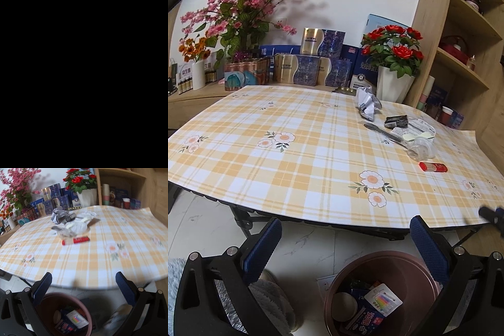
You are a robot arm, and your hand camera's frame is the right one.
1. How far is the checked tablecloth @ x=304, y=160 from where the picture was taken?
0.242m
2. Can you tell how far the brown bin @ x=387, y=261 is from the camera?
0.310m
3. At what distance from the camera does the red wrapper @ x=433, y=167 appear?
0.293m
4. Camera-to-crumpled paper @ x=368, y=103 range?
0.397m
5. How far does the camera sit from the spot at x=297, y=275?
0.494m
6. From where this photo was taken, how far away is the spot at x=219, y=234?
0.520m
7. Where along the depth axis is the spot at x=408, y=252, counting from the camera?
0.635m
